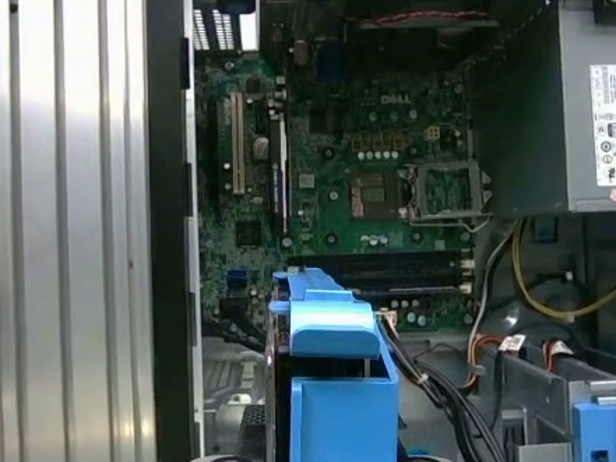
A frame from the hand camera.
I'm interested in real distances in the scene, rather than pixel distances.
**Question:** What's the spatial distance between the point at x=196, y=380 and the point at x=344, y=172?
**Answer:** 23.5 cm

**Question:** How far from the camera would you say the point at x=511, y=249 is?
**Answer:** 49.8 cm

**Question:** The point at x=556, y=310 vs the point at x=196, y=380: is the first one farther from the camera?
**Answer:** yes

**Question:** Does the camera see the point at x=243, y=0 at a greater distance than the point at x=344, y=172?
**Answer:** no

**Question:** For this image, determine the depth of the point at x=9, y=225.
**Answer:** 47.8 cm

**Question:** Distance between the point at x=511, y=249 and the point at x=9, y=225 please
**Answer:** 44.6 cm

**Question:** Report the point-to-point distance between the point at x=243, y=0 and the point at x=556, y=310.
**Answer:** 37.8 cm

